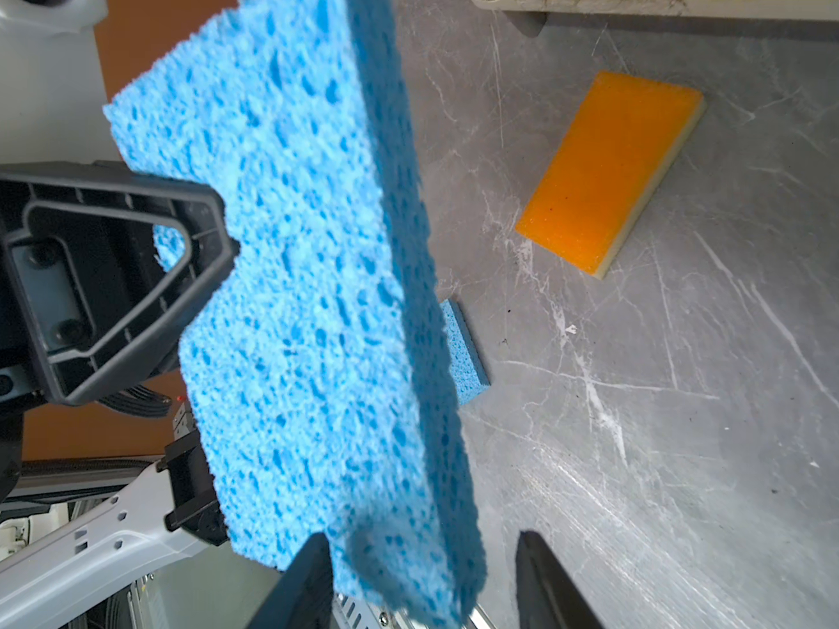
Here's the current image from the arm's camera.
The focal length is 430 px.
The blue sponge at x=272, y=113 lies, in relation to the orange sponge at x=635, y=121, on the left side of it in the image.
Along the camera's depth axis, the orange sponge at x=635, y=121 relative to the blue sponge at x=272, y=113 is farther.
